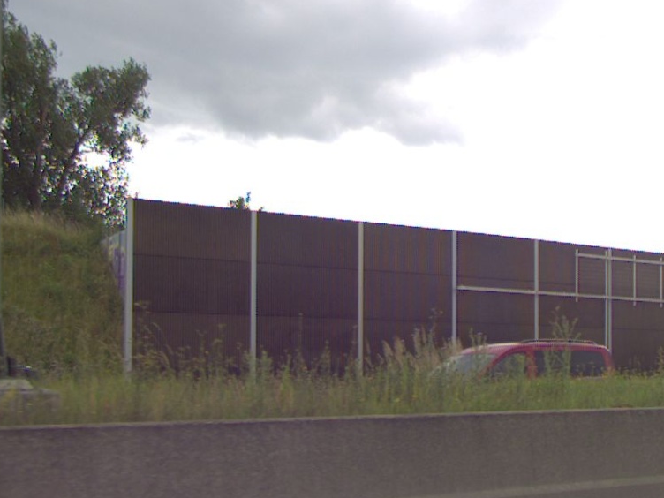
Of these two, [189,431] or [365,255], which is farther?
[365,255]

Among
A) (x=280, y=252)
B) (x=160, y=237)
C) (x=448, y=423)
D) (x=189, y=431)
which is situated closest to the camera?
(x=189, y=431)

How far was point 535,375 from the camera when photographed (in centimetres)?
1065

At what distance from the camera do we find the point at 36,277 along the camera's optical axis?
3808 cm

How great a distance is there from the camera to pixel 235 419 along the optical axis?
595 cm

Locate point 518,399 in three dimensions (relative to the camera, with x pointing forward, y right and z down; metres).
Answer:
(7.75, 1.68, 1.30)

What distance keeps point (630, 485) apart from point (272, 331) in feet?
90.3

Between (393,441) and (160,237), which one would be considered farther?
(160,237)

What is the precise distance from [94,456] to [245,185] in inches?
1879

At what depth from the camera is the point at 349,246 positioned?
36.9m

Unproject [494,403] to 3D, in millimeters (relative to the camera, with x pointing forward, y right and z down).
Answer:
(7474, 1416, 1297)

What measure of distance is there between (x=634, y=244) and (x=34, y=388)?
144ft

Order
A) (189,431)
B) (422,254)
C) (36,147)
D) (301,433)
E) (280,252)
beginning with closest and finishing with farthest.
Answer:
1. (189,431)
2. (301,433)
3. (280,252)
4. (422,254)
5. (36,147)

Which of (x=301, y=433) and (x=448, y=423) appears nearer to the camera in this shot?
(x=301, y=433)

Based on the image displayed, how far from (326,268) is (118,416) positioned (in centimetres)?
3011

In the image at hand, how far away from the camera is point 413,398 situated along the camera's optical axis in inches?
281

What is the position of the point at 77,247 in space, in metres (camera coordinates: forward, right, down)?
(41.35, -12.08, -0.04)

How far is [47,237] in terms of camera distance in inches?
1611

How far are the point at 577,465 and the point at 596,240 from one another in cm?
3882

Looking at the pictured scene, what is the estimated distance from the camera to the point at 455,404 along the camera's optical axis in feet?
23.9

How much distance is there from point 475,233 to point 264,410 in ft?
113

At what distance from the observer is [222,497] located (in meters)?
5.76

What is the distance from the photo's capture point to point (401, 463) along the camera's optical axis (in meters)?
6.59
